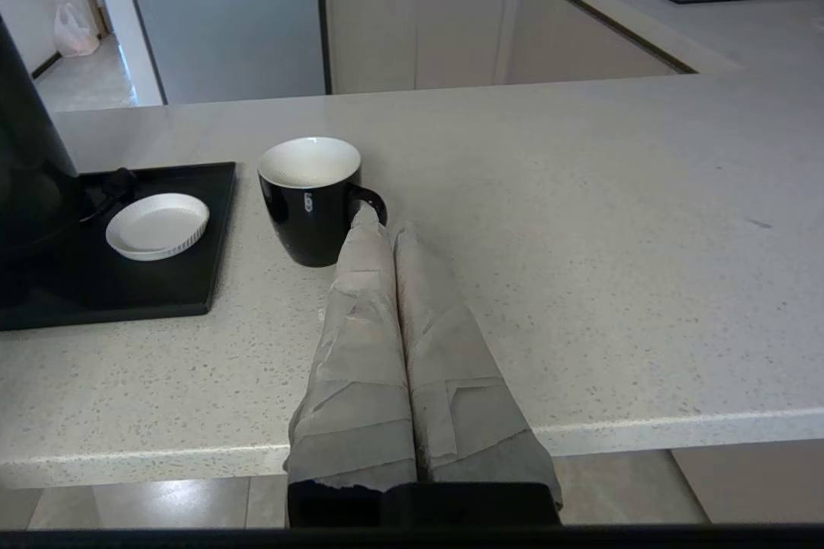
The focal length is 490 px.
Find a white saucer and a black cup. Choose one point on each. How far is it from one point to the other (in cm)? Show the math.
White saucer: pixel (155, 227), depth ≈ 46.0 cm
Black cup: pixel (311, 219), depth ≈ 38.2 cm
Difference across the image ≈ 15.3 cm
Depth difference = 46.0 − 38.2 = 7.8 cm
Total distance = √(difference across the image² + depth difference²) = √(15.3² + 7.8²) = 17.2 cm
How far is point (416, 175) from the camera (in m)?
0.518
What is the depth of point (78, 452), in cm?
30.2
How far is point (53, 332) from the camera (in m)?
0.375
